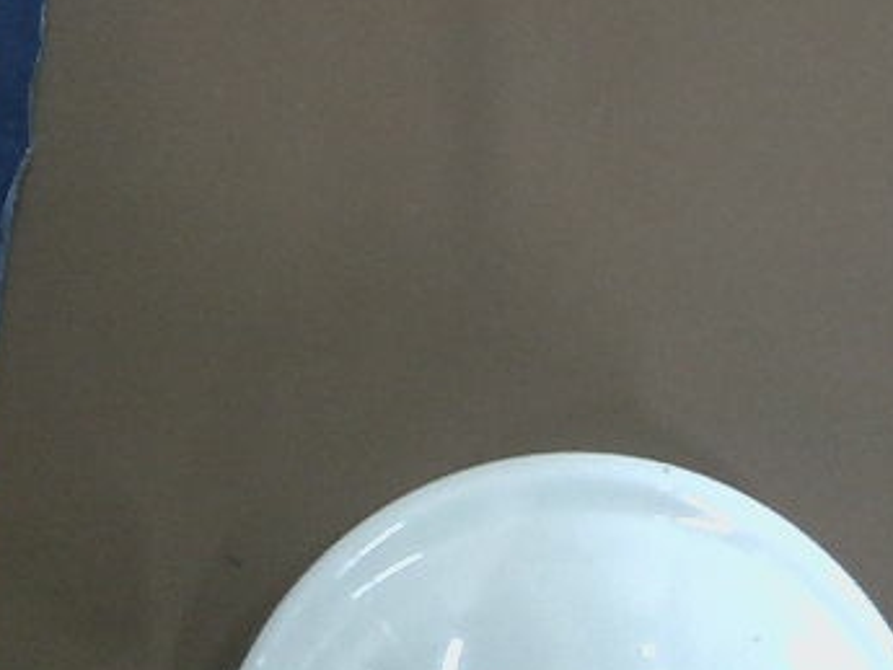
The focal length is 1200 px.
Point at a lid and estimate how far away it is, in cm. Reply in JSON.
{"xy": [573, 635], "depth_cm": 17.9}
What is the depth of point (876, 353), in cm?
19.0
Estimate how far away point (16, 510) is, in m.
0.187
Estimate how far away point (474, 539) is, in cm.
18.0
